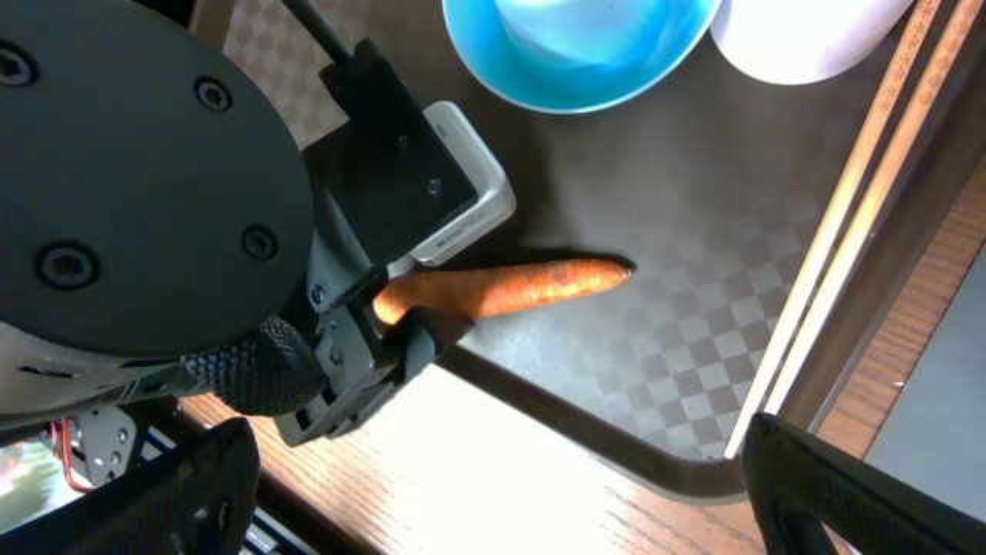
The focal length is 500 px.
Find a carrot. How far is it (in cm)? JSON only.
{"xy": [490, 292], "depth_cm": 25.3}
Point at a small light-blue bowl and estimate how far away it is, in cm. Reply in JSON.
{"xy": [529, 85], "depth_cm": 22.9}
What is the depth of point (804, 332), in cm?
22.4
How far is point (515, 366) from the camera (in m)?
0.275
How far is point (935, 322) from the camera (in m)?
0.213
